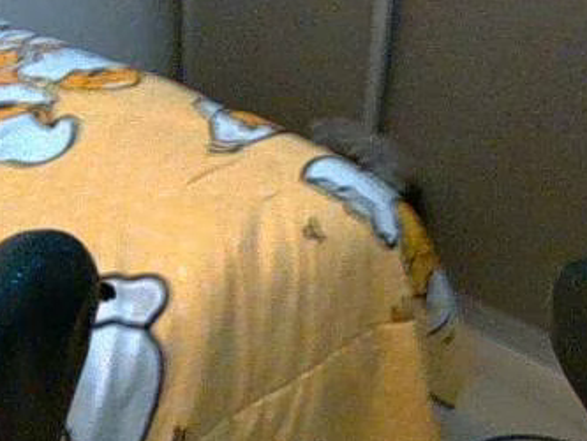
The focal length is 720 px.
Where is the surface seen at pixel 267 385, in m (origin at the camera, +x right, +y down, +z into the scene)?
(-0.022, 0.138, 0.601)

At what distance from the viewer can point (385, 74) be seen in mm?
1497

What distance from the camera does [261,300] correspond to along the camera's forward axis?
59.2 cm

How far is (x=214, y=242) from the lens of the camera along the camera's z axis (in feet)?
1.919

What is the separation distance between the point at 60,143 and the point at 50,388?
2.180 feet

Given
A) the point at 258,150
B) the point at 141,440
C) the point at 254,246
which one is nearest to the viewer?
the point at 141,440

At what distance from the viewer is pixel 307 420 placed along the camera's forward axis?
2.098ft

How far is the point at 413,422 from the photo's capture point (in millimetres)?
731

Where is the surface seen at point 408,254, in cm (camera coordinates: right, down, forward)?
(11.6, 3.5, 73.4)

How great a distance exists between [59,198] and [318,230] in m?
0.228

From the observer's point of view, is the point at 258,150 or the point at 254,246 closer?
the point at 254,246

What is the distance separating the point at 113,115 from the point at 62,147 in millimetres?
103

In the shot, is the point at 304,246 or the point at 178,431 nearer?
the point at 178,431

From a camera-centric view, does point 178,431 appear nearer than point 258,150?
Yes

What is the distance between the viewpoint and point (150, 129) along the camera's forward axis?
76.0 cm

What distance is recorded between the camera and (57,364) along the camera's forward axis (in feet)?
0.283

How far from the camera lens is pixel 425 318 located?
2.581 feet

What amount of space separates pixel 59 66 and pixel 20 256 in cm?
93.2

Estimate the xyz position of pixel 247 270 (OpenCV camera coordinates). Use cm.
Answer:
(-3.8, 4.1, 58.8)

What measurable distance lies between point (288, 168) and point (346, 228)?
0.086m

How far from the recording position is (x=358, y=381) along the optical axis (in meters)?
0.694

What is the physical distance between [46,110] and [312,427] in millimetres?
445

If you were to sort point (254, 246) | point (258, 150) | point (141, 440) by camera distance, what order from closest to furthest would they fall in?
point (141, 440)
point (254, 246)
point (258, 150)
